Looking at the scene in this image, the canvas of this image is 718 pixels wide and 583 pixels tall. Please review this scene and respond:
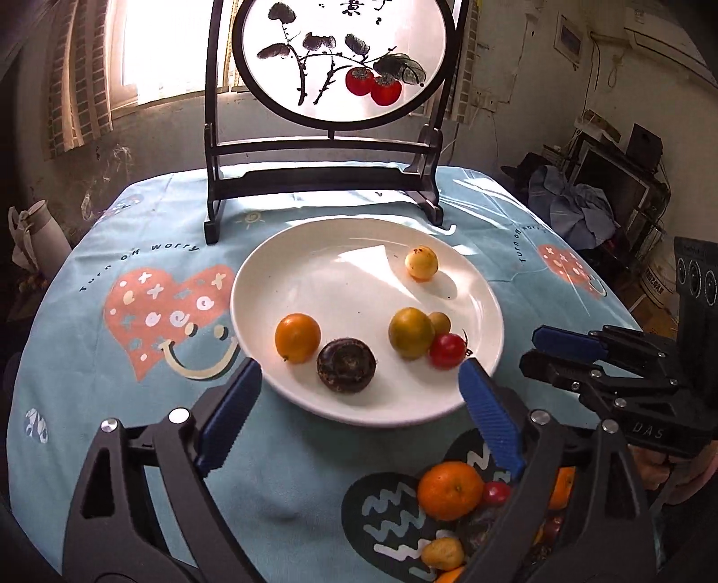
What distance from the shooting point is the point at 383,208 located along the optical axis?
1.382ft

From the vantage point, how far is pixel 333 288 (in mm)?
283

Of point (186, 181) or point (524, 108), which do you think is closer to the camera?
point (186, 181)

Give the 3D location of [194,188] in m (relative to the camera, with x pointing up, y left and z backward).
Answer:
(0.175, 0.300, -0.415)

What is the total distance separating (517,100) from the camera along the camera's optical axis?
946 millimetres

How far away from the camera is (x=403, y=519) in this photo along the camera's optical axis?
0.442 feet

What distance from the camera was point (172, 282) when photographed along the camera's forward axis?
0.813ft

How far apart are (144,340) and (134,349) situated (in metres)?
0.01

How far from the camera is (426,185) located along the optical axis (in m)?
0.44

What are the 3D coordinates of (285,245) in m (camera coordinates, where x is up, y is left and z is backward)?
(0.042, 0.081, -0.295)

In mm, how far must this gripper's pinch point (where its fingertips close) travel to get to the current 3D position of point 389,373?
98

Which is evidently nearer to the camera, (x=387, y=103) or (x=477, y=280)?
(x=477, y=280)

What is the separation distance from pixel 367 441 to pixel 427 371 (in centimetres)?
8.0

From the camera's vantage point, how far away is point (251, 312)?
0.748ft

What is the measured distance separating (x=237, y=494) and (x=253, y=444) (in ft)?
0.14

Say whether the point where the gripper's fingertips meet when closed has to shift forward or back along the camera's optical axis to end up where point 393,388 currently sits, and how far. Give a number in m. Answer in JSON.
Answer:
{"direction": "forward", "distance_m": 0.076}

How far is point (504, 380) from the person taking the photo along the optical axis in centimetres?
22.7

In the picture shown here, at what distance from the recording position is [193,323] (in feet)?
0.72

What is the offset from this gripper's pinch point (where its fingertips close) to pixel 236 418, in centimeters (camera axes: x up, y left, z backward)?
(-1.4, 4.4, 4.6)

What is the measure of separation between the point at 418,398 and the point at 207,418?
0.546 ft

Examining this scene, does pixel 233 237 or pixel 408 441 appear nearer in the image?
pixel 408 441

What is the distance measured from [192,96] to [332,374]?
0.98 meters

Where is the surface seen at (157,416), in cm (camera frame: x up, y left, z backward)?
(-10.1, 15.4, -15.0)

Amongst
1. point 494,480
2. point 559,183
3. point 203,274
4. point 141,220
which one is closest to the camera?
point 494,480

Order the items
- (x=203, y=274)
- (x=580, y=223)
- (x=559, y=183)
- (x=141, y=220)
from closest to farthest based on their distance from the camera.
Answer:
(x=203, y=274) → (x=141, y=220) → (x=580, y=223) → (x=559, y=183)

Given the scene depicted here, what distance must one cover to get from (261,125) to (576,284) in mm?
1002

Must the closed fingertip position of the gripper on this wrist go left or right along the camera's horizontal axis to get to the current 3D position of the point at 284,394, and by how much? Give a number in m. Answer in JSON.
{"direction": "left", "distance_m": 0.047}
